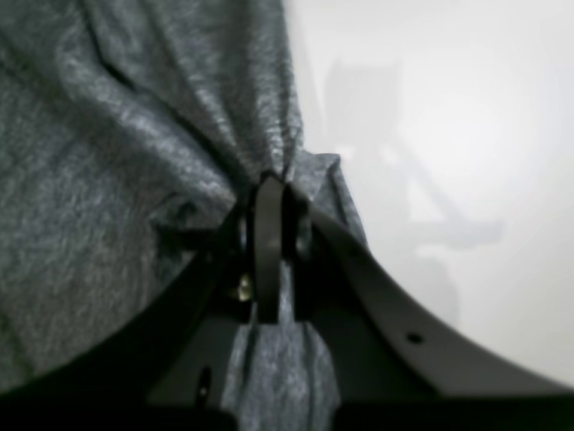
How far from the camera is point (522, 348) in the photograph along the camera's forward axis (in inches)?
8.67

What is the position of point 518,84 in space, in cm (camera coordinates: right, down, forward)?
(13.7, -7.8, 19.6)

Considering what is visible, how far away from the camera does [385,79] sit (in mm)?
187

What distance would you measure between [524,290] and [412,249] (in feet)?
0.27

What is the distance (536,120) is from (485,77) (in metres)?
0.04

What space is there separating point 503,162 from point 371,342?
0.629 ft

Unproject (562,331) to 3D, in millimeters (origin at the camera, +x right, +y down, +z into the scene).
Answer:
(185, 78, 221)

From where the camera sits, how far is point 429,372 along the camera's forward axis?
0.163ft

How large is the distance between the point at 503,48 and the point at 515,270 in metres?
0.14

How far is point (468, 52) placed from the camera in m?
0.19

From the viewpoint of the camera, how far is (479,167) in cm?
20.1

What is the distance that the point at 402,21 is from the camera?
0.18m

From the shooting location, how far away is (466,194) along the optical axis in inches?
7.99

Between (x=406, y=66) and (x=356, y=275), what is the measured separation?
15.9 centimetres

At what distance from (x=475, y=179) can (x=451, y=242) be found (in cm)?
4.1

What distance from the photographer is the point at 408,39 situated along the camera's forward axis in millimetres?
184

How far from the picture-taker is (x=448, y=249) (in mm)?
207

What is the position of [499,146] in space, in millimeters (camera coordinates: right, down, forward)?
(129, -41, 201)
